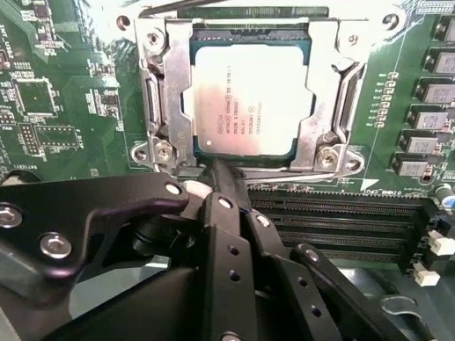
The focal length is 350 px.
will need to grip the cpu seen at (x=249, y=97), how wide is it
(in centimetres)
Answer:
Around 4.5 centimetres, I'd say.
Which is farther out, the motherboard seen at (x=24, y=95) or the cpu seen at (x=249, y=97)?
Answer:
The motherboard is more distant.
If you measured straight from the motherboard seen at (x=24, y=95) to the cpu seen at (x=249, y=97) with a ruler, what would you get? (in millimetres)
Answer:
Straight line: 100 millimetres.
